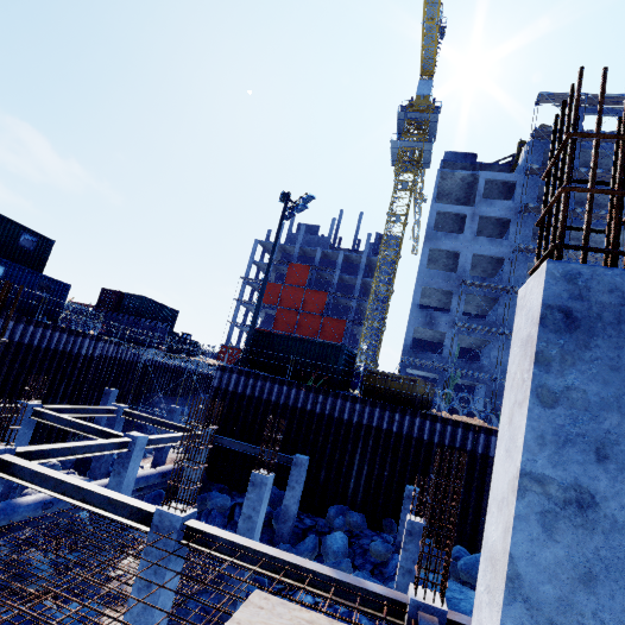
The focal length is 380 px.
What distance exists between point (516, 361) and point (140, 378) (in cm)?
3556

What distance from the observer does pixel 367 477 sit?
18.4 meters

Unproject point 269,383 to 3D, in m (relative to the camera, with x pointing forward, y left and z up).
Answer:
(20.61, 2.33, -3.85)

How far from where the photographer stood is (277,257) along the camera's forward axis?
7566cm

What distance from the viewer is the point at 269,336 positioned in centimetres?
2313

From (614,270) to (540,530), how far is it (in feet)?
5.00

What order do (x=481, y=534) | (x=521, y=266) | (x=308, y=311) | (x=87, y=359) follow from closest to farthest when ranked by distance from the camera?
1. (x=481, y=534)
2. (x=87, y=359)
3. (x=521, y=266)
4. (x=308, y=311)

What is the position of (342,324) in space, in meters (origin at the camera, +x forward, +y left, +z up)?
(59.66, -4.84, -2.03)

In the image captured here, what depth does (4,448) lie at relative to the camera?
29.7 feet

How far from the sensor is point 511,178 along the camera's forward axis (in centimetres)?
3670

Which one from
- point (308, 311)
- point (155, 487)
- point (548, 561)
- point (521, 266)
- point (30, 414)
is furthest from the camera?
point (308, 311)

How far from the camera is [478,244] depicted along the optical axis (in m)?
35.8

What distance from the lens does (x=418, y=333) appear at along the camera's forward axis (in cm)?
3996

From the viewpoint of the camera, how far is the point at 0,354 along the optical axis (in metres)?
18.2

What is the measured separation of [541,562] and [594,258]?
3878 cm

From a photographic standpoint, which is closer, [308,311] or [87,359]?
[87,359]

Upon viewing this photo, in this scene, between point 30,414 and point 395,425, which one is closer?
point 30,414

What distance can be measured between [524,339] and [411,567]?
35.6ft

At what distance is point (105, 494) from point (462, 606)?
11.1m

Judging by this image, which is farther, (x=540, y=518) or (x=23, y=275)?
(x=23, y=275)

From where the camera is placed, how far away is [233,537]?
7.33 metres

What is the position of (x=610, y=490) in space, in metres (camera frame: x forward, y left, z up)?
(1.91, -1.55, -0.93)

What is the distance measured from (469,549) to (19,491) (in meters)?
19.6
